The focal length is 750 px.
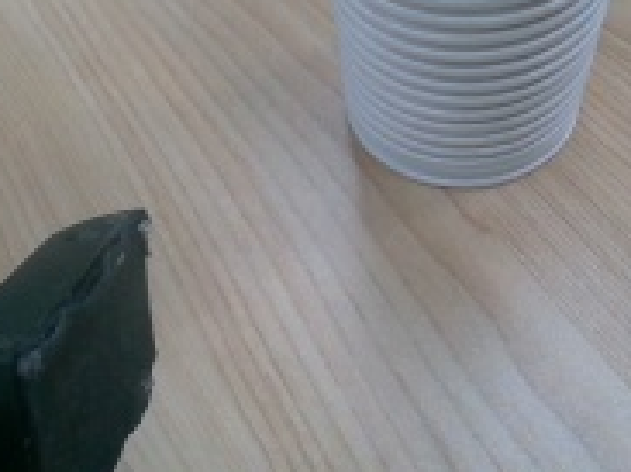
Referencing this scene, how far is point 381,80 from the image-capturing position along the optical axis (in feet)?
0.63

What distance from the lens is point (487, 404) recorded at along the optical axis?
0.19 metres

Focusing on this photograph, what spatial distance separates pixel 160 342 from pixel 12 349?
5.62 inches

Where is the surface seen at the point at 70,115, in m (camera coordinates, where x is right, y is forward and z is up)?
(-0.081, 0.253, 0.041)

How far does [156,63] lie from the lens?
26.0 centimetres

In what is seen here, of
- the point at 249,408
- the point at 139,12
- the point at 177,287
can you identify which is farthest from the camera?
the point at 139,12

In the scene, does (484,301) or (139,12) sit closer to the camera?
(484,301)

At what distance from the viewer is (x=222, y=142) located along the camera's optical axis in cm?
23.8

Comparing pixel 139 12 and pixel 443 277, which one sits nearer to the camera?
pixel 443 277

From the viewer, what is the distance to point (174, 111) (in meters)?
0.25

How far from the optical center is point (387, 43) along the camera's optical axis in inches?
6.90

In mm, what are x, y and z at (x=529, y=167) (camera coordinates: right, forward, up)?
(62, 215, 20)

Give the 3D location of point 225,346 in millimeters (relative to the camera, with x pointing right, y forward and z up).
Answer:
(-24, 204, -30)

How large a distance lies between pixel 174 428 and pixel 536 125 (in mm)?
124

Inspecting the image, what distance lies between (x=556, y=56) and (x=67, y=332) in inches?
5.67

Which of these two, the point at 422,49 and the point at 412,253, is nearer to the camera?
the point at 422,49

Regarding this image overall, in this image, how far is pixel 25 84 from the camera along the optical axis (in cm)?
26.3

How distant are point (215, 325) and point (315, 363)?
3.0 cm

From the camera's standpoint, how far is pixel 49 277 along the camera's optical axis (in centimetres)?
8.0

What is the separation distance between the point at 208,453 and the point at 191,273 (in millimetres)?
52

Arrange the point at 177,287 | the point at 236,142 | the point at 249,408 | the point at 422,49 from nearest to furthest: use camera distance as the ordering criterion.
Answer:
the point at 422,49 < the point at 249,408 < the point at 177,287 < the point at 236,142

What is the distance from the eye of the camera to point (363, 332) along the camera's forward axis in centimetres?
20.0

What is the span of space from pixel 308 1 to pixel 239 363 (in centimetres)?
13.5
